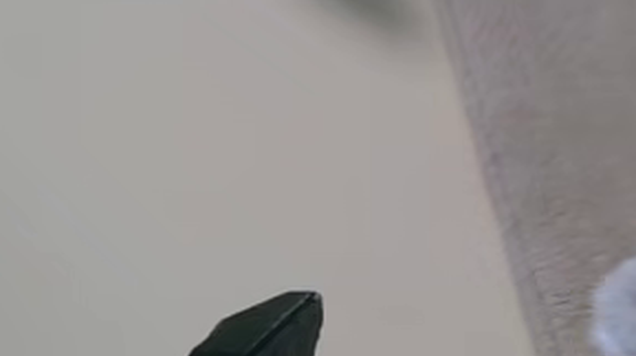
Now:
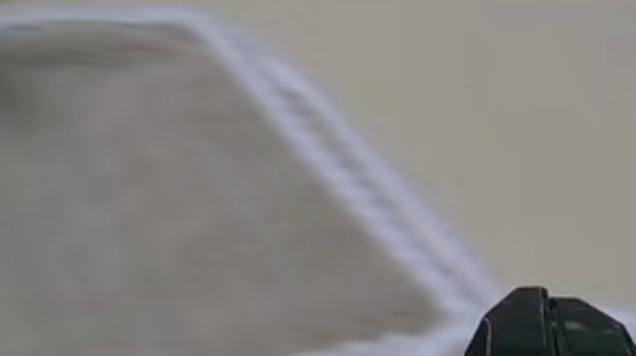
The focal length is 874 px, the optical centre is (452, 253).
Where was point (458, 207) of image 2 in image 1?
out of view
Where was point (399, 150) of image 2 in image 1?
out of view
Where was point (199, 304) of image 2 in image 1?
out of view
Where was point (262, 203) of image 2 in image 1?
out of view
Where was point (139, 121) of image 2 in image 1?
out of view
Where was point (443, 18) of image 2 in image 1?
out of view
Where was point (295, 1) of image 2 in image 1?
out of view
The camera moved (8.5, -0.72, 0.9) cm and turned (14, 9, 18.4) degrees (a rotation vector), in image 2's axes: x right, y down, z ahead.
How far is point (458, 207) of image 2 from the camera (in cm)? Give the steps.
In image 1: out of view, so can't triangulate
Depth by eye ≈ 24.9 cm
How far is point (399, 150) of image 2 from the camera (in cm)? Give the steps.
In image 1: out of view, so can't triangulate
Depth by eye ≈ 26.8 cm
